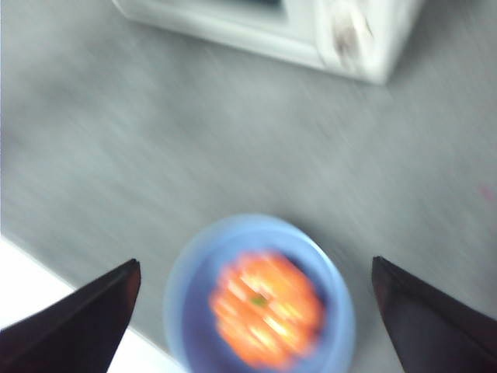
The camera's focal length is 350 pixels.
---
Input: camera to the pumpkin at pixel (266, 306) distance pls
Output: The distance from the camera to the pumpkin at pixel (266, 306) is 26.8 cm.
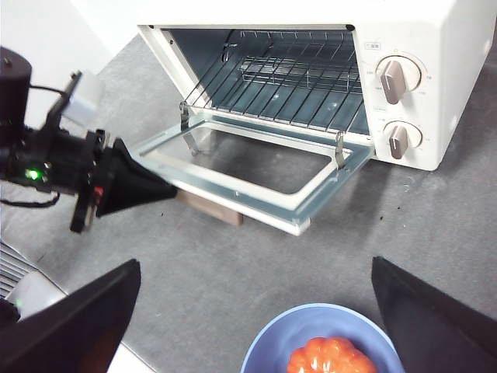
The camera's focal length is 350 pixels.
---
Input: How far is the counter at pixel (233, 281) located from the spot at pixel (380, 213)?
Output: Between the counter at pixel (233, 281) and the spot at pixel (380, 213), the distance is 18.3 cm.
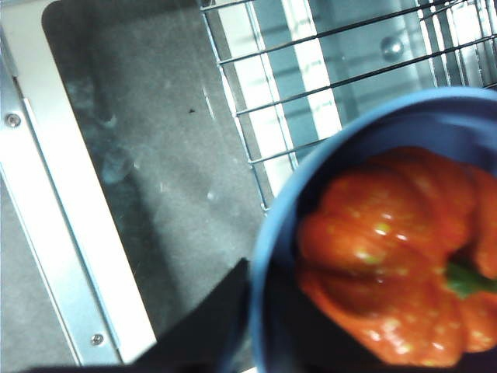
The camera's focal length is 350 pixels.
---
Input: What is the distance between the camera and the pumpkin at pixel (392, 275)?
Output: In camera coordinates, the pumpkin at pixel (392, 275) has a depth of 10.8 cm.
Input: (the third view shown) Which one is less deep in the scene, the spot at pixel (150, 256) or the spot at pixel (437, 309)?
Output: From the camera's viewpoint, the closer of the spot at pixel (150, 256) and the spot at pixel (437, 309) is the spot at pixel (437, 309).
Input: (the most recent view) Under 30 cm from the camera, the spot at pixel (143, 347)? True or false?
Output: True
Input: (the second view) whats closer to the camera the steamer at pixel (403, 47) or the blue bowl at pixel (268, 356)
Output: Between the steamer at pixel (403, 47) and the blue bowl at pixel (268, 356), the one that comes first in depth is the steamer.
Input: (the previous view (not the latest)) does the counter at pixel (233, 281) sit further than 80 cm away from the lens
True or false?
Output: False
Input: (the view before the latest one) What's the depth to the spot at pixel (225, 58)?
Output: The range from the camera to the spot at pixel (225, 58) is 52.6 cm.
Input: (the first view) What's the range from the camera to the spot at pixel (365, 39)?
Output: Looking through the camera, the spot at pixel (365, 39) is about 30.0 cm away.
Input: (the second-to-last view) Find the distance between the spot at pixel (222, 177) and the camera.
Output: In camera coordinates, the spot at pixel (222, 177) has a depth of 39.2 cm.
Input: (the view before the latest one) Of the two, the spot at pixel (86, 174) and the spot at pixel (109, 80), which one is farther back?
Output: Ranking the spot at pixel (86, 174) and the spot at pixel (109, 80) by depth, the farther comes out as the spot at pixel (109, 80).
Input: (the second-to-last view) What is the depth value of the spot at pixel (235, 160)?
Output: The camera's distance to the spot at pixel (235, 160) comes out to 51.8 cm.
